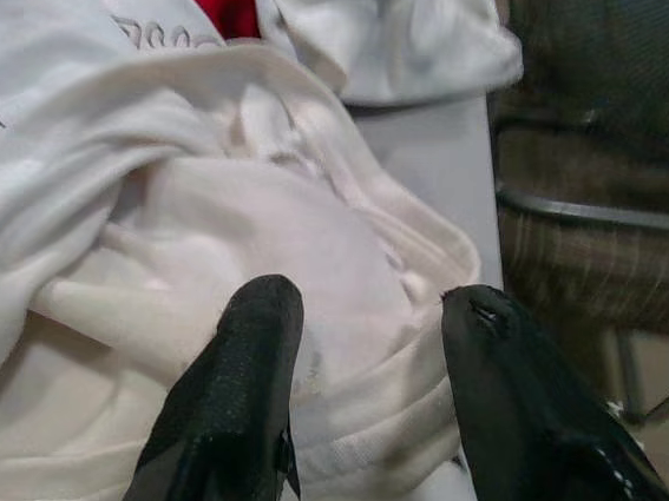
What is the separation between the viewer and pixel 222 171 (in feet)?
0.47

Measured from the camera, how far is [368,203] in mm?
174

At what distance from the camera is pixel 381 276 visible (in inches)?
5.66

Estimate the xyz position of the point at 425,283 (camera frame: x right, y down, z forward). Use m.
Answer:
(0.029, 0.011, 0.155)

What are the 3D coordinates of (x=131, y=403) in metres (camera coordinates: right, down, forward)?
(-0.049, 0.037, 0.115)

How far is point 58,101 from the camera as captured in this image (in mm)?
133

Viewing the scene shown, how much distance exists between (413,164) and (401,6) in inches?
3.14

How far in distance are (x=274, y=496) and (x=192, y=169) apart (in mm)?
98

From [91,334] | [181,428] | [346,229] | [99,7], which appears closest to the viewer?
[181,428]

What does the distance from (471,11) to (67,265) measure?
0.25 metres

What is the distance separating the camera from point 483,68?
0.27 metres

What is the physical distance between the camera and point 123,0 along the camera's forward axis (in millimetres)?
193

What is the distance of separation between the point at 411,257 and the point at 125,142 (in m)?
0.10

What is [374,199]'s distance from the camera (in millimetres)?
176

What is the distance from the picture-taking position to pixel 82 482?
0.347 ft

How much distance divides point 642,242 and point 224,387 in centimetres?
67.1

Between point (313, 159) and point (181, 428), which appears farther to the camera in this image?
point (313, 159)

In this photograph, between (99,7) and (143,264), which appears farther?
(99,7)

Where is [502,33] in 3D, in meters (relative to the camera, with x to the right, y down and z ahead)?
(0.095, -0.123, 0.275)

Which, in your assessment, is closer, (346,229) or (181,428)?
(181,428)

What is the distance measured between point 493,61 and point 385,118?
0.07 meters

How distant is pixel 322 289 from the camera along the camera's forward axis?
0.13m

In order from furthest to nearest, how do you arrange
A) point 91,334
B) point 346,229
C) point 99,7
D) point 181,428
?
point 99,7 → point 346,229 → point 91,334 → point 181,428
